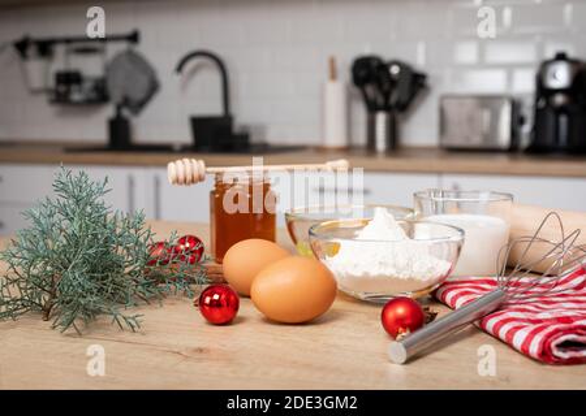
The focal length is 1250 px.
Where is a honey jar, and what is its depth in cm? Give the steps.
Location: (240, 211)
Endpoints: (216, 260), (261, 174)
Apparent size = sqrt((261 - 216)**2 + (260 - 174)**2) = 97 px
Real size ~ 8.6 cm
Distance from the camera = focal length * real size / apparent size = 1250 * 8.6 / 97 = 110.8 cm
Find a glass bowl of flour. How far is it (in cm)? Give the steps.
Location: (387, 255)
Endpoints: (313, 251), (457, 258)
Apparent size = sqrt((457 - 313)**2 + (258 - 251)**2) = 144 px
Real size ~ 11.5 cm
Distance from the camera = focal length * real size / apparent size = 1250 * 11.5 / 144 = 99.8 cm
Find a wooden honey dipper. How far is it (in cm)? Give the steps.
Location: (201, 170)
Endpoints: (167, 172), (349, 164)
Apparent size = sqrt((349 - 167)**2 + (172 - 164)**2) = 182 px
Real size ~ 15.5 cm
Distance from the camera = focal length * real size / apparent size = 1250 * 15.5 / 182 = 106.5 cm
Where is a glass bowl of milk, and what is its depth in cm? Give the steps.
Location: (473, 222)
Endpoints: (431, 189), (498, 251)
Apparent size = sqrt((498 - 431)**2 + (251 - 189)**2) = 91 px
Real size ~ 8.1 cm
Distance from the camera = focal length * real size / apparent size = 1250 * 8.1 / 91 = 111.3 cm
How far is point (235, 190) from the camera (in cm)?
111.2
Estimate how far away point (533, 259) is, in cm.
111.7
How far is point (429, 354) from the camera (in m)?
0.894
